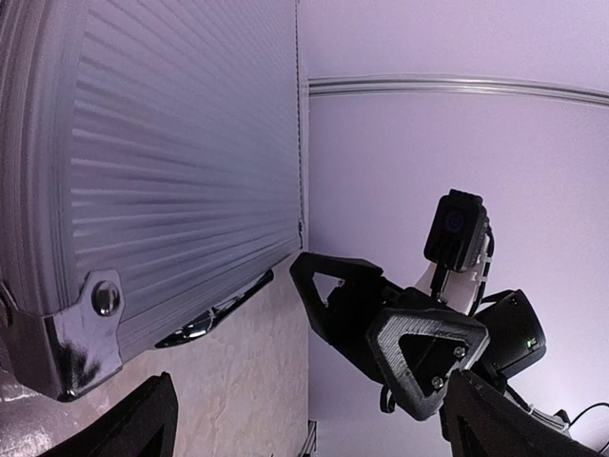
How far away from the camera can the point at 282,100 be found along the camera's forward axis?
0.178 metres

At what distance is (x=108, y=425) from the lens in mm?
62

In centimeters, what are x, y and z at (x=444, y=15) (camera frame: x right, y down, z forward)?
(23.5, -36.0, 45.4)

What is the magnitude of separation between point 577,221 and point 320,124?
635mm

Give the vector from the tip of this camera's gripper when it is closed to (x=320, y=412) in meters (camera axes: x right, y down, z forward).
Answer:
(0.031, 0.343, 0.556)

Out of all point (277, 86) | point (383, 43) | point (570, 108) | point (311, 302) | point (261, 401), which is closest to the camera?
point (277, 86)

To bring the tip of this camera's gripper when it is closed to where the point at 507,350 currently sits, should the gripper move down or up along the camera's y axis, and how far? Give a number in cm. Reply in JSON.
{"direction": "down", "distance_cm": 4.9}

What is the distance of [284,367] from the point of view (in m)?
0.418

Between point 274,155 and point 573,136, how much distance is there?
812mm

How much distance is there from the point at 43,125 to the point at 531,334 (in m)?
0.308

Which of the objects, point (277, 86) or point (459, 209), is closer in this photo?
point (277, 86)

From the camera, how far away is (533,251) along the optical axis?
60.9 centimetres

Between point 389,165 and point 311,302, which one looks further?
point 389,165

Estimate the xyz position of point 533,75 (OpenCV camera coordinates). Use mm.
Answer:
(516, -348, 584)

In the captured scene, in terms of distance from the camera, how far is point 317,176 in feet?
2.298

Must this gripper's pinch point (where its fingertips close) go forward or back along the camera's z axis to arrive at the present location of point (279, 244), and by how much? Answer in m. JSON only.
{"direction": "forward", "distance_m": 0.078}

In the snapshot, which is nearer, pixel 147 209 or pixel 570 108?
pixel 147 209

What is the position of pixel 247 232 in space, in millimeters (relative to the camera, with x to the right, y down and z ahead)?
(-22, 1, 127)

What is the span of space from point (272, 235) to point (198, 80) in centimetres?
8.9

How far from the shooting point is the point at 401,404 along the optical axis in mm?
162

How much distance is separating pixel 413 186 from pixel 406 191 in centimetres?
1.9

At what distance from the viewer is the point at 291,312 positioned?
18.50 inches

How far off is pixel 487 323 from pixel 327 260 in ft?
0.506

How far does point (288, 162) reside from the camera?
19.5cm

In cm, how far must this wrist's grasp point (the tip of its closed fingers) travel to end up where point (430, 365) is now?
10.5

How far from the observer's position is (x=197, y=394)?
0.194 m

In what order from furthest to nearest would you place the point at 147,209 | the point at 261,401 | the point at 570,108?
the point at 570,108, the point at 261,401, the point at 147,209
